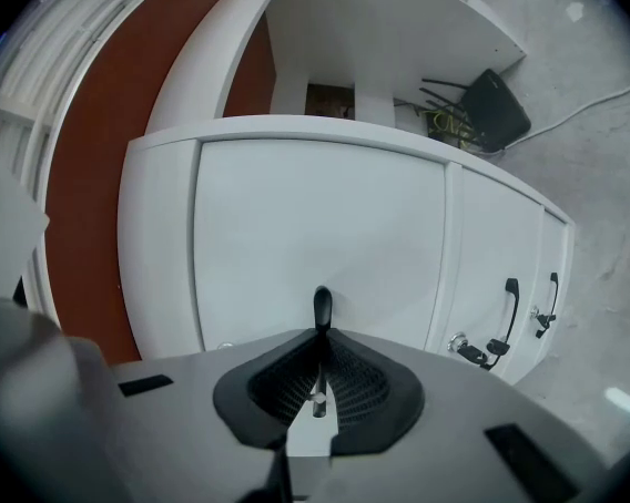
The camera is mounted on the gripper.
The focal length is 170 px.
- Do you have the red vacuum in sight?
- no
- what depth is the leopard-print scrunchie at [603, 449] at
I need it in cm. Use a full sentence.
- This image doesn't seem to have a leopard-print scrunchie in it.
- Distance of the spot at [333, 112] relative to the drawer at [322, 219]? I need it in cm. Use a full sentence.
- The real-world distance between the drawer at [322, 219] and the spot at [333, 112] is approximately 68 cm.
